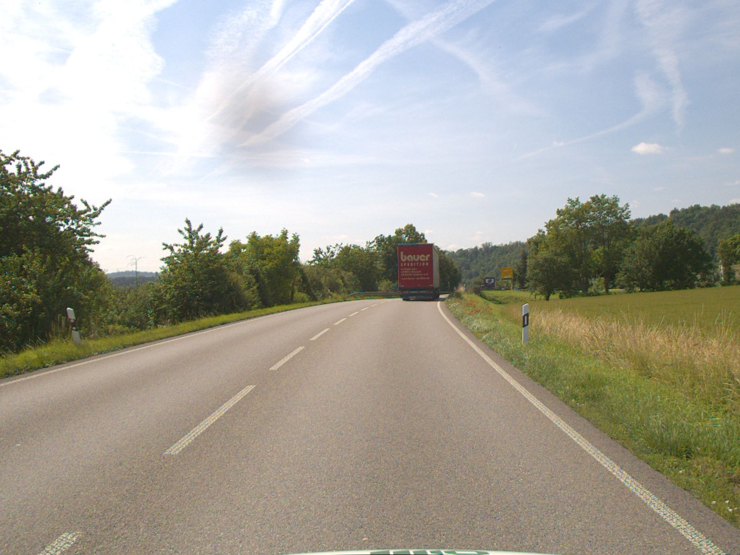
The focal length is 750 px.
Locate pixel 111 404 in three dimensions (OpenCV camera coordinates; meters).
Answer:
(-3.11, 1.46, 9.09)

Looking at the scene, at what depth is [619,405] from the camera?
8.33 meters

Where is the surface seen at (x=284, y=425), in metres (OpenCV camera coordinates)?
(-0.89, 1.46, 7.77)

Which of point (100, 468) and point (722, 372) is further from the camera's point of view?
point (722, 372)

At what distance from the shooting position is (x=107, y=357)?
14917 mm

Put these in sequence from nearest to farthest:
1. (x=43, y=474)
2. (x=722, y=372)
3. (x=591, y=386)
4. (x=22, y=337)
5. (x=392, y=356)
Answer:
1. (x=43, y=474)
2. (x=591, y=386)
3. (x=722, y=372)
4. (x=392, y=356)
5. (x=22, y=337)

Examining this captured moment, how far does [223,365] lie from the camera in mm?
13043

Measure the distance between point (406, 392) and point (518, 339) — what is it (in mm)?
7164

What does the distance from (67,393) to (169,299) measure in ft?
91.8

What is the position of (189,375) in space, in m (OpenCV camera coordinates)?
(-2.80, 1.45, 11.71)

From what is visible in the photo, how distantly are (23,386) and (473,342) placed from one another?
10099mm

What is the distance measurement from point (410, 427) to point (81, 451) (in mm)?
3099

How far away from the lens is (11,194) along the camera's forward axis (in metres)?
30.6

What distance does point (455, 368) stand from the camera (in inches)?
496

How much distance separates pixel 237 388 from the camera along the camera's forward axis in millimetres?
10191

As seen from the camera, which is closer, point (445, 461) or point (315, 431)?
point (445, 461)

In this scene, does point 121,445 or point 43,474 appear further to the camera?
point 121,445

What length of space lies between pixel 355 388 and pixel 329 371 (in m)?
1.82

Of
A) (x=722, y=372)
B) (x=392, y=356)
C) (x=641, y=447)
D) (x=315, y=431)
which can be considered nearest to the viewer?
(x=641, y=447)

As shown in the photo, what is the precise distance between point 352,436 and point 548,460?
1957 mm

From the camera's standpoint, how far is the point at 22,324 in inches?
1047

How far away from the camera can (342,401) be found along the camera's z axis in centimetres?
926

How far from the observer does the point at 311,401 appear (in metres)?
9.20
